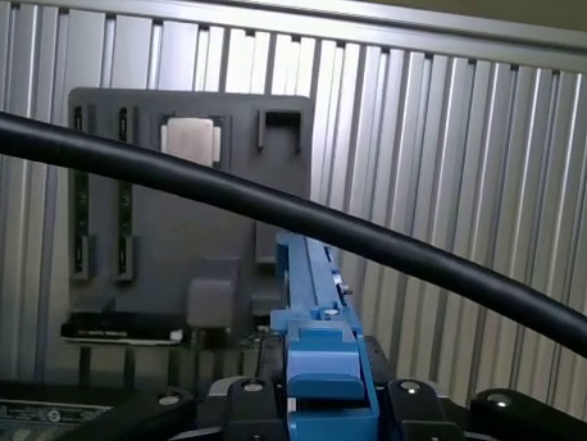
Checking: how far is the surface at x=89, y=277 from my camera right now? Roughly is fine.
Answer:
0.42 metres
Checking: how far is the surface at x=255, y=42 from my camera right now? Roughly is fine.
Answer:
0.44 metres
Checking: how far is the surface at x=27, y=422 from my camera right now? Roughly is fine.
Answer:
0.42 metres
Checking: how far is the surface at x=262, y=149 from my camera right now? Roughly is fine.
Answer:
0.43 metres
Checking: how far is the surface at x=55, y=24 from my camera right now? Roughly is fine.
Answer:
0.42 metres
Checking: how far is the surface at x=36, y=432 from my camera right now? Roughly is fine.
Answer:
0.41 metres
